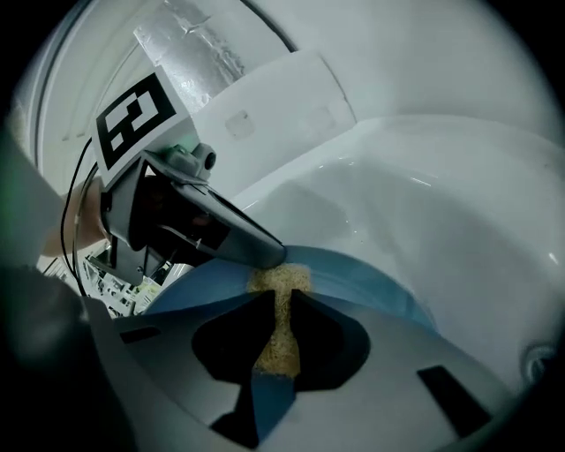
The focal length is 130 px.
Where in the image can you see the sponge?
(281, 282)

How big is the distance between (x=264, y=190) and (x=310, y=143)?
0.598ft

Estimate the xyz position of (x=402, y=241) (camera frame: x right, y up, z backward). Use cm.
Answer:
(11.3, -1.6, -10.2)

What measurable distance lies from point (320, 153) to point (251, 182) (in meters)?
0.192

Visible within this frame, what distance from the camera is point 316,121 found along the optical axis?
0.852ft

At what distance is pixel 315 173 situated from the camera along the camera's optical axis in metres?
0.175

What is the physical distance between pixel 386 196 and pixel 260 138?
28.5cm

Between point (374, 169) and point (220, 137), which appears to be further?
point (220, 137)

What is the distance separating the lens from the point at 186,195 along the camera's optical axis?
0.067 meters

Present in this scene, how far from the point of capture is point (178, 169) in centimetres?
7.1

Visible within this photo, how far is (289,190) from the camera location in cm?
19.0

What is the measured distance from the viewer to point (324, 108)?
24.3 centimetres

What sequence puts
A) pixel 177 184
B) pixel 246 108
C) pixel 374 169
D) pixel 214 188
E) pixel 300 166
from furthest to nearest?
pixel 214 188
pixel 246 108
pixel 300 166
pixel 374 169
pixel 177 184

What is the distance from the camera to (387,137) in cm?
12.0

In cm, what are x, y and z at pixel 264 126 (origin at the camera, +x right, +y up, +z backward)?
(-4.4, 22.4, -26.4)

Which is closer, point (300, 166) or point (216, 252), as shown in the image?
point (216, 252)

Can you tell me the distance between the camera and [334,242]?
7.65 inches

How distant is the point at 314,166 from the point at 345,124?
20.8 centimetres
